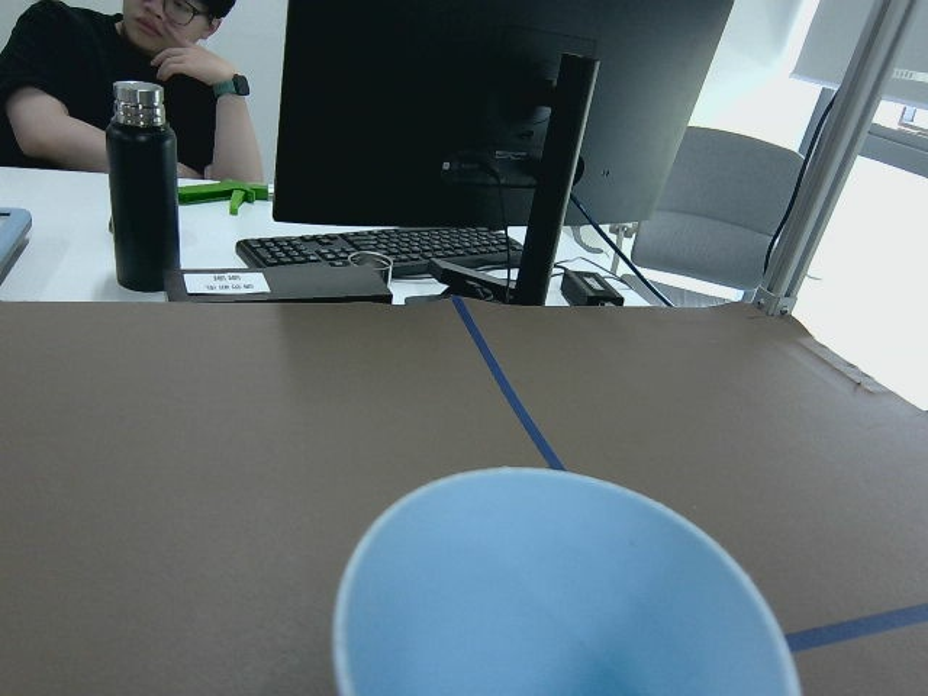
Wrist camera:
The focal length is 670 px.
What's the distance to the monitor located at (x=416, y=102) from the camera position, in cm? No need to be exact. 66 cm
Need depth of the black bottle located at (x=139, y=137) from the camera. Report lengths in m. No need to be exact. 0.70 m
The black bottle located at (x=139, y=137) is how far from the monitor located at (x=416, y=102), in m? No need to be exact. 0.29 m
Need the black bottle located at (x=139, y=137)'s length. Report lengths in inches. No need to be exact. 9 in
